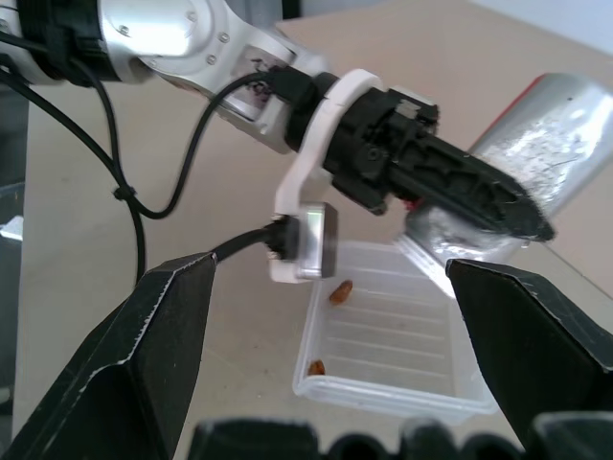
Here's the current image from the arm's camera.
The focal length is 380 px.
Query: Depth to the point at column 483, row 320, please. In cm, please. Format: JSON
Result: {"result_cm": 8.5}
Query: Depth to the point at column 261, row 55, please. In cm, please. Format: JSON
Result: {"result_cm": 20.6}
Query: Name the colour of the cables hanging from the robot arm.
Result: Black
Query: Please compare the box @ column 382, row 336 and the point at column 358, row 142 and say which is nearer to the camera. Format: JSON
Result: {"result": "point at column 358, row 142"}
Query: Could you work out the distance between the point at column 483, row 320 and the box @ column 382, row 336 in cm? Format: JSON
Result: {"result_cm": 19.2}
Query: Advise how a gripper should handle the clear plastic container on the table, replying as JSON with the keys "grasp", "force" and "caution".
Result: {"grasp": "pinch one side wall at the rim", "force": "gentle", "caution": "keep it level so the small brown pieces inside don't spill"}
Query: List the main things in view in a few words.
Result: Robot arm, black gripper, cables, shiny silver container, plastic tray, small brown pieces
